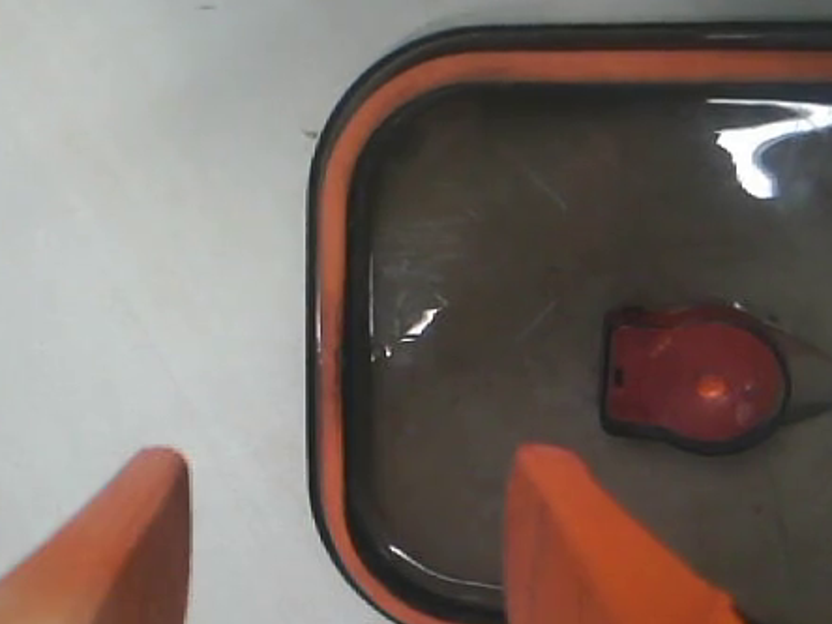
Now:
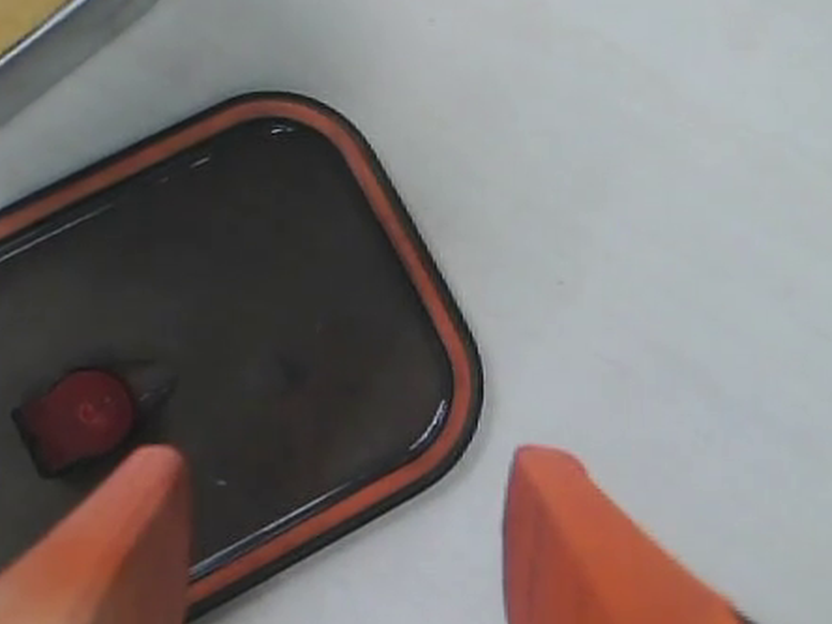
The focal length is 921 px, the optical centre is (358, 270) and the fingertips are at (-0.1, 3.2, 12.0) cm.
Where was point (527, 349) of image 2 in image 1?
out of view
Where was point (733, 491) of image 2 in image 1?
out of view
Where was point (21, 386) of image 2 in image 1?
[631, 288]
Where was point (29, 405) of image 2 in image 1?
[632, 323]
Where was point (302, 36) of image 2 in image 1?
out of view
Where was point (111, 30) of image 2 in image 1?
out of view
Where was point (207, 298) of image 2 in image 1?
out of view
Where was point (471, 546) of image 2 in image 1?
out of view
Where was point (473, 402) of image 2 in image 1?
out of view
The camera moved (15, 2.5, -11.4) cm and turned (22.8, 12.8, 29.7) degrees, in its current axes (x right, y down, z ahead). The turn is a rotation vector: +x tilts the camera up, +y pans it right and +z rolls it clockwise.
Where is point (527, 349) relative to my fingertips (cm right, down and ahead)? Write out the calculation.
Same point in image 1: out of view, so can't triangulate
Depth by eye ≈ 33.4 cm
Right of the camera = (x - centre x) × depth / focal length = (527 - 358) × 33.4 / 921 = 6.1 cm
Down from the camera = (y - centre y) × depth / focal length = (349 - 270) × 33.4 / 921 = 2.9 cm
From the fingertips = (right, down, depth) - fingertips = (6.1, 2.9, 33.4) - (-0.1, 3.2, 12.0) = (6.2, -0.3, 21.4) cm
Between the fingers? no
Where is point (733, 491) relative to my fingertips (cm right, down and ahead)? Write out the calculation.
Same point in image 1: out of view, so can't triangulate
Depth by eye ≈ 33.0 cm
Right of the camera = (x - centre x) × depth / focal length = (733 - 358) × 33.0 / 921 = 13.4 cm
Down from the camera = (y - centre y) × depth / focal length = (491 - 270) × 33.0 / 921 = 7.9 cm
From the fingertips = (right, down, depth) - fingertips = (13.4, 7.9, 33.0) - (-0.1, 3.2, 12.0) = (13.5, 4.7, 21.0) cm
Between the fingers? no
